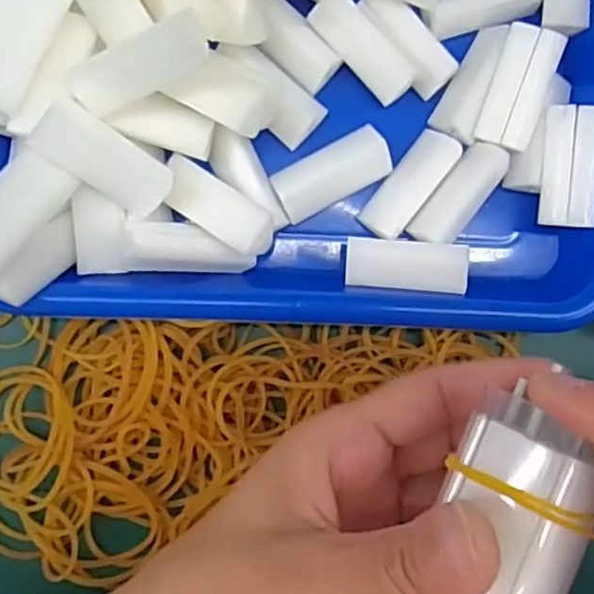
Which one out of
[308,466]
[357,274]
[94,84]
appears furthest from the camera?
[357,274]

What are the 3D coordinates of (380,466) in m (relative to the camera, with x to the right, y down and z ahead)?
(0.025, 0.051, 0.203)

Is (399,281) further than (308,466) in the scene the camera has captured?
Yes

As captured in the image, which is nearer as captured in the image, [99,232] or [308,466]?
[308,466]

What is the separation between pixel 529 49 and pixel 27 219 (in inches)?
7.38

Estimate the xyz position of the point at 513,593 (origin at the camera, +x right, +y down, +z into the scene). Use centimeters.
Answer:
(5.1, 7.0, 15.8)

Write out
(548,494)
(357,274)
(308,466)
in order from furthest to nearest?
(357,274) → (308,466) → (548,494)

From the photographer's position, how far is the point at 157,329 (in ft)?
0.82

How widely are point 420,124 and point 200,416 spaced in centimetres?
14.0

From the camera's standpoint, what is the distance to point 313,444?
0.20 m

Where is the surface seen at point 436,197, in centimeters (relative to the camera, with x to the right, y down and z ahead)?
(5.5, -3.9, 26.1)

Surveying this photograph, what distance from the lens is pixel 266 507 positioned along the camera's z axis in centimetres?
18.7

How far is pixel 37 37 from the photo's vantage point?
0.726 feet

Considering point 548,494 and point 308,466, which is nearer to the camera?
point 548,494

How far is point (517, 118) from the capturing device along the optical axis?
25.2cm

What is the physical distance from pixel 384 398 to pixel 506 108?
0.12 metres

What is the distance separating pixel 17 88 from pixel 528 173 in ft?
0.60

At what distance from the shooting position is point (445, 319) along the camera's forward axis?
9.99 inches

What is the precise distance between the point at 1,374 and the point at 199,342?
3.10 inches

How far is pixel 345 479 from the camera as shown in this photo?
0.20 metres

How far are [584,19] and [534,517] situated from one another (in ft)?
0.64

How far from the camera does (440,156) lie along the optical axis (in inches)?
10.20

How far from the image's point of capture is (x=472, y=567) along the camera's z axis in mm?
141
